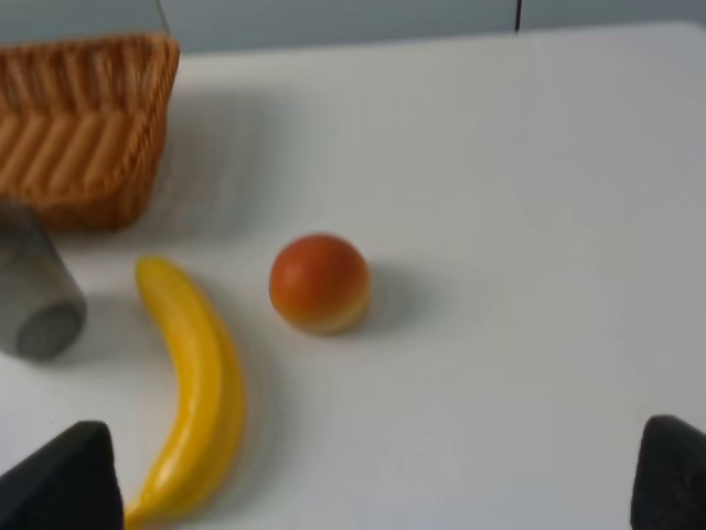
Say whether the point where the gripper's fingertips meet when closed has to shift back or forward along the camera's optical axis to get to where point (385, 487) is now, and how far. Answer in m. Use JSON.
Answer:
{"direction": "forward", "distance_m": 0.252}

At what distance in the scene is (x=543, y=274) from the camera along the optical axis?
458 mm

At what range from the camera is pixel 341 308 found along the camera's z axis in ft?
1.35

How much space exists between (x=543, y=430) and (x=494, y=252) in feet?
0.44

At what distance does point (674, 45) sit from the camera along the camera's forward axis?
0.61 metres

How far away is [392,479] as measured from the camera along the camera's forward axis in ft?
1.23

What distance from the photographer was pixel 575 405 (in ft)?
1.30

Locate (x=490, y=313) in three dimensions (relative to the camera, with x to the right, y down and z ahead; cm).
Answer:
(8.8, 3.0, 44.0)

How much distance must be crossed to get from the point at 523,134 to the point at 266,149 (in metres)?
0.21

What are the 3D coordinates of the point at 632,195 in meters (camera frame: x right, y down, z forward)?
(0.204, -0.052, 0.499)

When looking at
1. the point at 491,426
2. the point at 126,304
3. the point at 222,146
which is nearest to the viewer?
the point at 491,426

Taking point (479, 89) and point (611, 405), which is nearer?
point (611, 405)

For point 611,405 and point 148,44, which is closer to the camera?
point 611,405

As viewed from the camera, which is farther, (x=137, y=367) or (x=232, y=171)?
(x=232, y=171)

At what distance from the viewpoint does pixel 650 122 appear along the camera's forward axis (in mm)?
549

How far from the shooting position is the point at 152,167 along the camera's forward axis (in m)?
0.52

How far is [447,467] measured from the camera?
1.236ft

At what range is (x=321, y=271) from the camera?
1.328 ft

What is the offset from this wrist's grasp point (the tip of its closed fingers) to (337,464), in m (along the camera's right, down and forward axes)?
(-0.013, 0.082, 0.261)

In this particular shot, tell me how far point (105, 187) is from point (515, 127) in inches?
12.67

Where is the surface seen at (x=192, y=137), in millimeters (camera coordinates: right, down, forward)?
(-138, -110, 572)

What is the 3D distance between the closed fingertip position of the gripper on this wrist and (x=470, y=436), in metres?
0.28

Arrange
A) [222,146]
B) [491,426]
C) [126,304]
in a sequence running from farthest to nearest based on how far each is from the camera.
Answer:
1. [222,146]
2. [126,304]
3. [491,426]

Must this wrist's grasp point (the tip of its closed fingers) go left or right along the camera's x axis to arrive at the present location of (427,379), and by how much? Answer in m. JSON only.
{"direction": "right", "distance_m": 0.042}

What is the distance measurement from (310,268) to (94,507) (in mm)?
300

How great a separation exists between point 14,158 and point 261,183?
0.20 m

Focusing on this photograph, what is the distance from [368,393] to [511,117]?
0.28 meters
